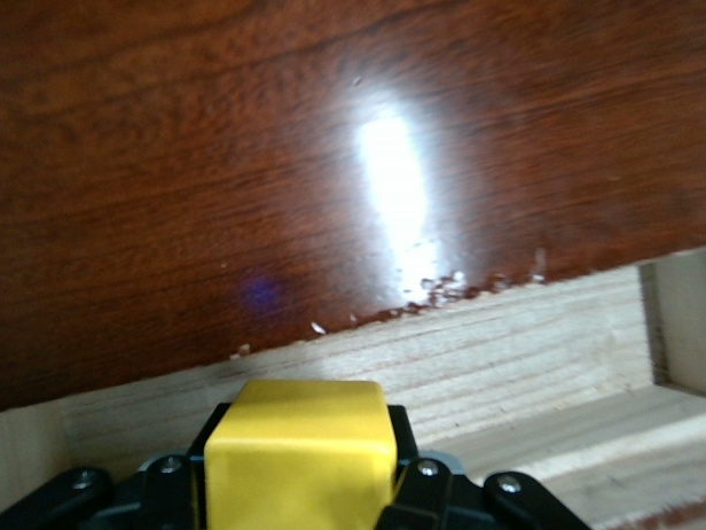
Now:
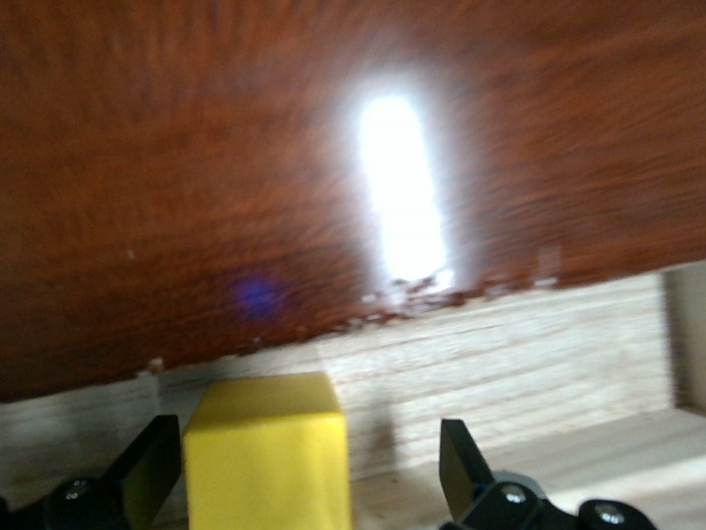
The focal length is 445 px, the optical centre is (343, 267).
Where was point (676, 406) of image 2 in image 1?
[657, 383]
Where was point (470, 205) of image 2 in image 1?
[479, 220]
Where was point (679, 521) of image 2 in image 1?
[654, 474]
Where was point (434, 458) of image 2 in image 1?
[449, 434]
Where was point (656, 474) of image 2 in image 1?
[638, 439]
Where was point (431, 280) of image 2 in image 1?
[450, 279]
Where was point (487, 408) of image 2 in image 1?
[493, 390]
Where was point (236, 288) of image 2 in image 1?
[302, 290]
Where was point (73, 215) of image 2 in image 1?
[178, 237]
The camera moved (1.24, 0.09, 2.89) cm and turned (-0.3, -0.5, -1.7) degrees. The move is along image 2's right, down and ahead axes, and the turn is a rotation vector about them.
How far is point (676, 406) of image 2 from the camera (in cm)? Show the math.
Match in image 1: (657, 383)
Lens distortion: small
With the camera's turn undone = (657, 383) rotated by (0.3, 0.5, 1.7) degrees = (659, 391)
Parallax in x = 659 − 676 = -17 px
Pixels from centre = 659 − 343 = 316 px
Depth = (focal length × move right − pixels from centre × move ahead) ÷ parallax = (445 × 1.24 − 316 × 2.89) ÷ (-17) = (551.8 − 913.24) ÷ (-17) = -361.44 ÷ (-17) = 21.3 cm
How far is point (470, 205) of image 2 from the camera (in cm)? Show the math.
Match in image 1: (479, 220)
Lens distortion: small
With the camera's turn undone = (479, 220) rotated by (0.3, 0.5, 1.7) degrees = (485, 222)
Parallax in y = 222 − 205 = 17 px
Pixels from centre = 222 − 267 = -45 px
Depth = (focal length × move down − pixels from centre × move ahead) ÷ parallax = (445 × 0.09 − (-45) × 2.89) ÷ 17 = (40.05 − (-130.05)) ÷ 17 = 170.1 ÷ 17 = 10.0 cm
